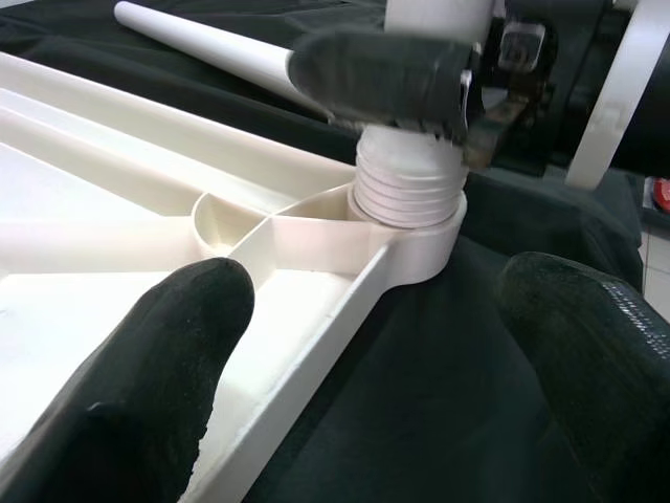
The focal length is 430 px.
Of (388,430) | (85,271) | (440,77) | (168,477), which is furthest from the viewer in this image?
(85,271)

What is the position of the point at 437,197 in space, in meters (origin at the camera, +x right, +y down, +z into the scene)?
(0.038, -0.020, 0.165)

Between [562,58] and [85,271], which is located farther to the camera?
[85,271]

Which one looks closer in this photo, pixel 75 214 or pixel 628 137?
pixel 628 137

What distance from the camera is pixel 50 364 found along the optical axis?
0.152 metres

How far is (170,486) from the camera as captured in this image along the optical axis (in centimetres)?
6.5

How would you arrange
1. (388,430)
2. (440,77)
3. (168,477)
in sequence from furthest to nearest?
(388,430) > (440,77) > (168,477)

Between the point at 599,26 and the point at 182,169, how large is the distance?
0.193 metres

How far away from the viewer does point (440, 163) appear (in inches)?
5.98

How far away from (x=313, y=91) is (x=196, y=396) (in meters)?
0.109

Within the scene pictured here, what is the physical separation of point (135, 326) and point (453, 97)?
93mm

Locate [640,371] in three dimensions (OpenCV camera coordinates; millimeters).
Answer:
(43, 17, 60)

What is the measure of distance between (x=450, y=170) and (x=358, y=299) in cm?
5.9

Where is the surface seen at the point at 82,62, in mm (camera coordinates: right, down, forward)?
(-206, -150, 341)

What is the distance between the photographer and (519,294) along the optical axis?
0.290ft

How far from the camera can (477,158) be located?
12.4cm

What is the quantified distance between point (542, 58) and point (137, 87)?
0.299 metres

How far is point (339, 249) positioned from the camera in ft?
0.602

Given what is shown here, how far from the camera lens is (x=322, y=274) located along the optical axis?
0.617 ft

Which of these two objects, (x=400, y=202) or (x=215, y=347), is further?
(x=400, y=202)

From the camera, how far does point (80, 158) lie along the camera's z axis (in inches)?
9.06

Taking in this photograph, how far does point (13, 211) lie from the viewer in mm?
209

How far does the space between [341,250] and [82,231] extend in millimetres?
114
